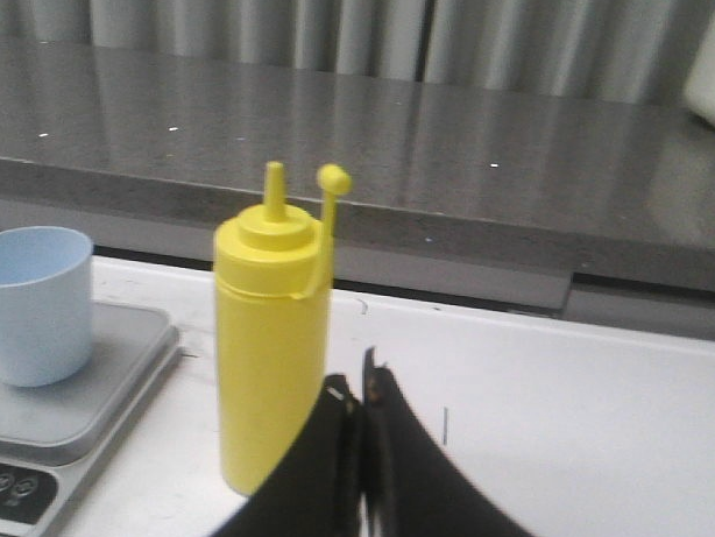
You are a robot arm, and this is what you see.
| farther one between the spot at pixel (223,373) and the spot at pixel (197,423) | the spot at pixel (197,423) |
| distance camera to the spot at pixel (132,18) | 114.5 centimeters |
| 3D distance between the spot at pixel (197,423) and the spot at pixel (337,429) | 33.7 centimeters |
